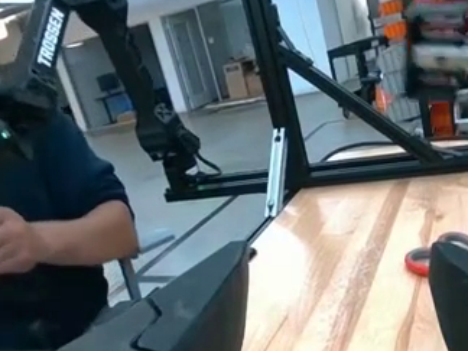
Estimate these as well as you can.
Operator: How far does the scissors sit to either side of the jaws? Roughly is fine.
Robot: 12 cm to the right
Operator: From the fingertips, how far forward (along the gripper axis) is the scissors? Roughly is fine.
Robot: 32 cm
